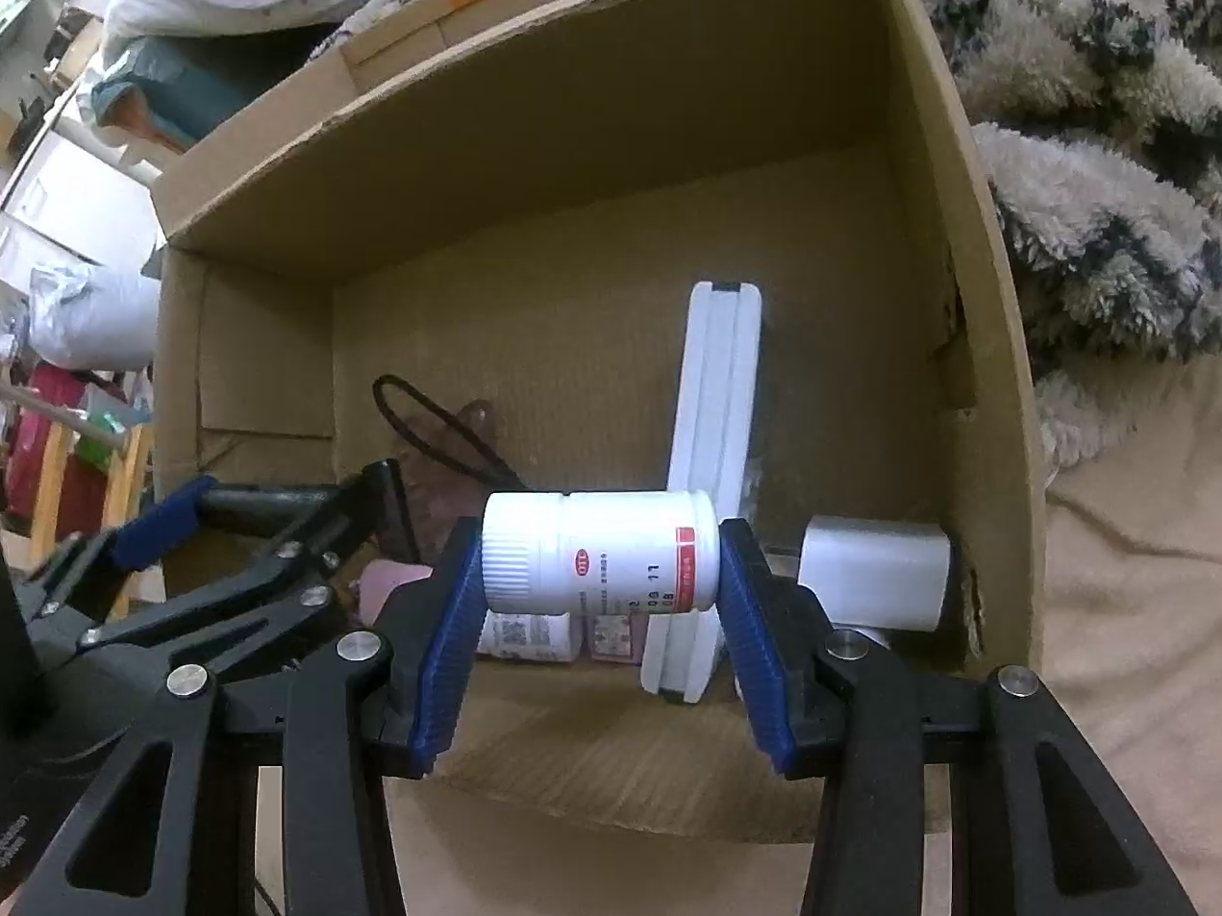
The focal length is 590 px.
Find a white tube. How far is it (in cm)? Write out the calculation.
Location: (589, 553)
Edges: (599, 493), (601, 614)
Size in the image = √((601 − 599)² + (614 − 493)²) = 121 px
Real size ≈ 2.5 cm
Depth = focal length × real size ÷ size in the image = 590 × 2.5 ÷ 121 = 12.2 cm
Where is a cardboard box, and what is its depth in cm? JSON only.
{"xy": [493, 197], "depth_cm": 21.8}
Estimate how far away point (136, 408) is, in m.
1.494
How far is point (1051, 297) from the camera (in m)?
0.141
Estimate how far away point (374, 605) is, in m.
0.227
